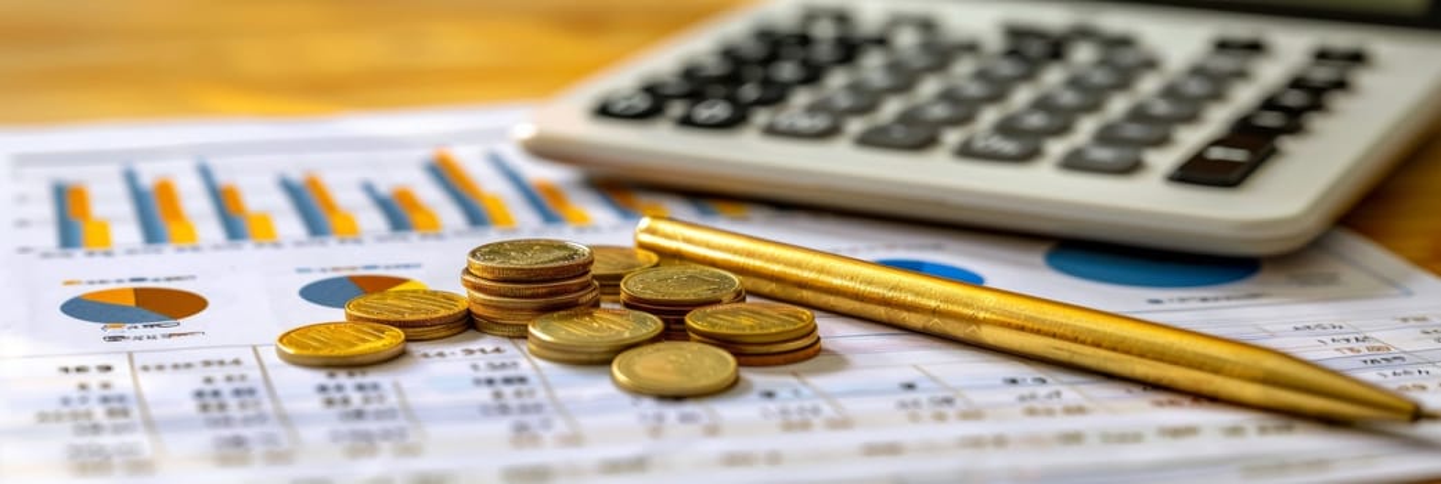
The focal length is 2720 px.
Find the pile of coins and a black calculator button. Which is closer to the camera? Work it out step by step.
Pile of coins: pixel (757, 332), depth ≈ 44.8 cm
Black calculator button: pixel (1225, 161), depth ≈ 52.0 cm
Compare the depths: 44.8 < 52.0
Closer to the camera: pile of coins
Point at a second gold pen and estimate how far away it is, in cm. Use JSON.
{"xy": [1033, 327], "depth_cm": 44.4}
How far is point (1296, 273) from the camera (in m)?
0.51
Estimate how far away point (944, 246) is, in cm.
52.6
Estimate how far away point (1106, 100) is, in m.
0.58
